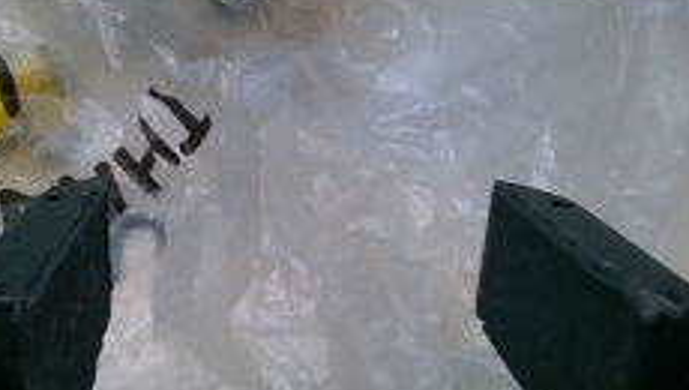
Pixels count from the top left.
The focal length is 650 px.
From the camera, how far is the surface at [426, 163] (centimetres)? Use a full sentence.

The surface at [426, 163] lies at roughly 24.1 centimetres from the camera.

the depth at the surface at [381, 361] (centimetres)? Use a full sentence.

In this image, the depth of the surface at [381, 361] is roughly 18.8 centimetres.

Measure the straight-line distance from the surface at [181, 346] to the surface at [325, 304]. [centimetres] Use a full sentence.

The surface at [325, 304] lies at a distance from the surface at [181, 346] of about 4.4 centimetres.

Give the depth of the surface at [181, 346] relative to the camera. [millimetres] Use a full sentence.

The surface at [181, 346] is at a depth of 185 millimetres.

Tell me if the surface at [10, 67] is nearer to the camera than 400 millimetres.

Yes.

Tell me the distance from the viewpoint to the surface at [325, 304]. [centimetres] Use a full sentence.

Seen from the camera, the surface at [325, 304] lies at a depth of 19.7 centimetres.

